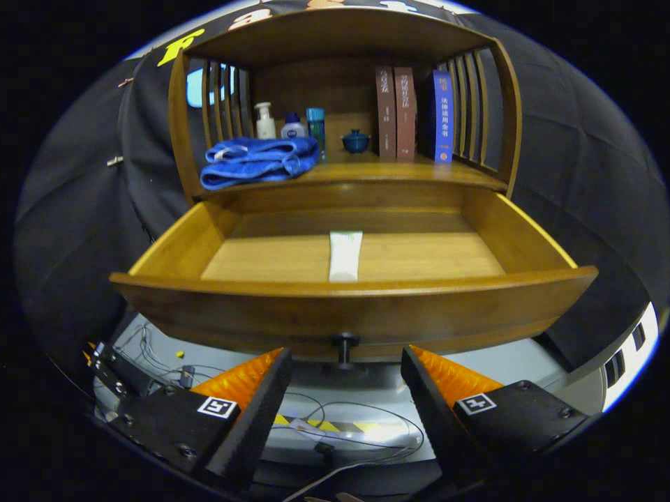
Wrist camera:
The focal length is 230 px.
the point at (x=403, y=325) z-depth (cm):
14.3
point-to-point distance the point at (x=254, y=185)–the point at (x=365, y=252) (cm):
21.6
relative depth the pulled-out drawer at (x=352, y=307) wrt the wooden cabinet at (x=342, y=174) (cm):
-21.6
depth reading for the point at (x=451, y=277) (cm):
29.1
